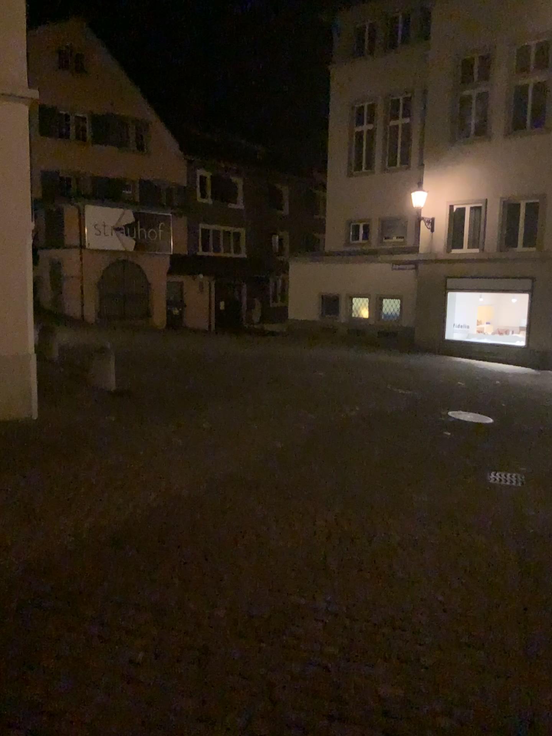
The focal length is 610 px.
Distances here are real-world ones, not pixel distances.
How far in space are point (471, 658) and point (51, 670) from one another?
1.90 m

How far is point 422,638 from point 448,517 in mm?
1989

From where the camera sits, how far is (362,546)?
4.21m

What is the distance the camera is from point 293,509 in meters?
4.80

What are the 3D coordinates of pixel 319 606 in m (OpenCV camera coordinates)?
(0.24, 1.33, 3.31)

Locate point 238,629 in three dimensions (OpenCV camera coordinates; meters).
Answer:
(-0.18, 1.32, 2.99)

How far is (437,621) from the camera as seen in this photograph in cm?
325

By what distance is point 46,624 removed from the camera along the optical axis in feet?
9.47

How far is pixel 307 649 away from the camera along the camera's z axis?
9.39 feet

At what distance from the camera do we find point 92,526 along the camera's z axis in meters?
4.13

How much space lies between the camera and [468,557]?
4172mm

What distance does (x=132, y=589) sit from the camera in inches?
130

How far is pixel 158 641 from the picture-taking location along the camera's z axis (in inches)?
111

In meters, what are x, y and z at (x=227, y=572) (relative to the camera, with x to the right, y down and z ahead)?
(-0.28, 1.26, 3.63)
